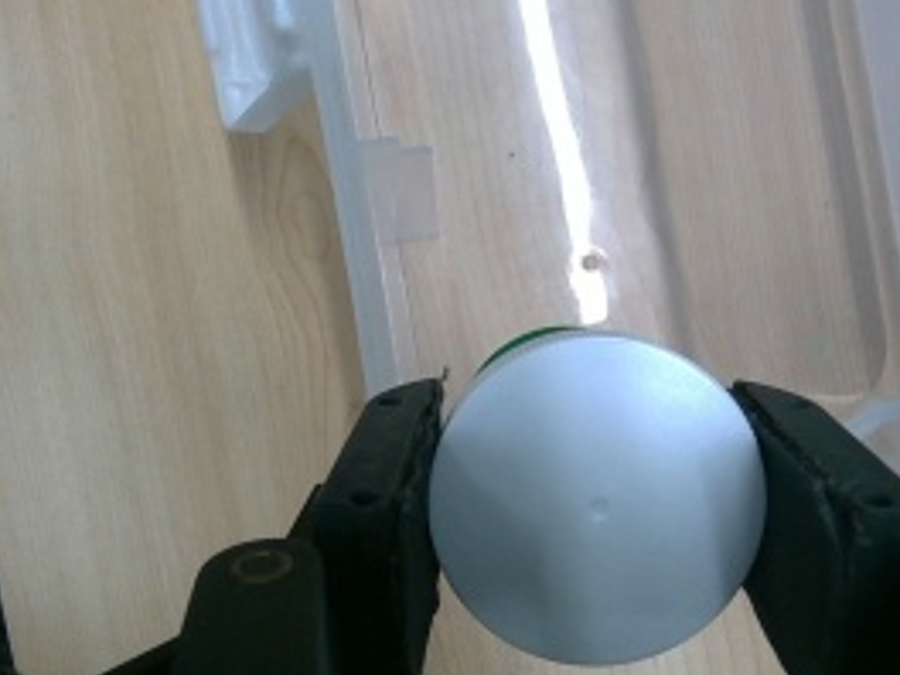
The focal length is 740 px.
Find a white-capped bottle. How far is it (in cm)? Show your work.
Pixel: (594, 496)
Opposite edges: (598, 332), (598, 666)
Size in the image = 666 - 332 = 334 px
Actual size ≈ 4.0 cm
Depth = focal length · actual size / size in the image = 740 · 4.0 / 334 = 8.9 cm
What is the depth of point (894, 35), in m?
0.279
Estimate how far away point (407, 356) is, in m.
0.265
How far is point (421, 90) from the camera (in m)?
0.265
